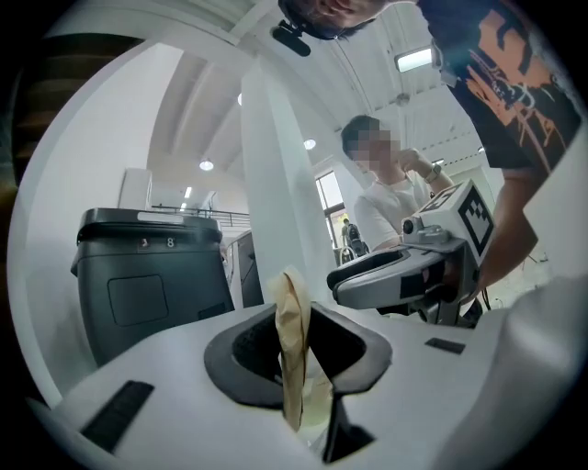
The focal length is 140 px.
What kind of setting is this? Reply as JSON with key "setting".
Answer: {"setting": "indoor room with white walls and ceiling lights"}
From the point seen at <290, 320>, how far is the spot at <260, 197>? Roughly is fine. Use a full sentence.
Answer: Going straight from the point seen at <290, 320> to the spot at <260, 197> covers 47cm.
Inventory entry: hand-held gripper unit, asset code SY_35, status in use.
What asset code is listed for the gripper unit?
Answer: The listed asset code is SY_35.
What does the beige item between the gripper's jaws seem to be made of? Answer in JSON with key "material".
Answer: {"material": "crumpled paper or thin wrapping"}
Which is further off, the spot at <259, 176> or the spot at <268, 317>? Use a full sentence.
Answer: Of the pair the spot at <259, 176> and the spot at <268, 317>, the one farther out is the spot at <259, 176>.
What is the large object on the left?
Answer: It is a dark grey lidded plastic bin or storage container.
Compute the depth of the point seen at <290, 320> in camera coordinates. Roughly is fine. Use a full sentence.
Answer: The picture puts the point seen at <290, 320> at a depth of 8cm.
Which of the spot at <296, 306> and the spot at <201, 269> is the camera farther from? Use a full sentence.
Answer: Of the spot at <296, 306> and the spot at <201, 269>, the camera is farther from the spot at <201, 269>.
